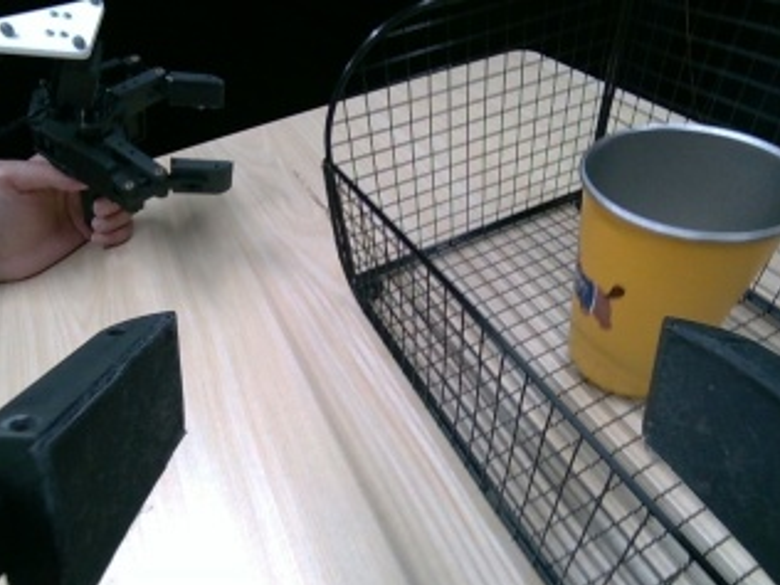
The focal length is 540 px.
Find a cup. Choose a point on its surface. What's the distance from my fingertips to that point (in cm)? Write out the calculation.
Where the fingertips would meet: pixel (401, 327), depth: about 11.2 cm
Cup: pixel (682, 253), depth: about 19.7 cm
Ahead = object depth - fingertip depth = 19.7 - 11.2 = 8.5 cm
Right of the fingertips: about 11.0 cm
Down from the fingertips: about -2.2 cm
Straight-line distance = sqrt(ahead^2 + right^2 + down^2) = sqrt(8.5^2 + 11.0^2 + (-2.2)^2) = 14.1 cm
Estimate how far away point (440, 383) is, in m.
0.30
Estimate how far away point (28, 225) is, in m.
0.39
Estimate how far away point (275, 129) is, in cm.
55.6
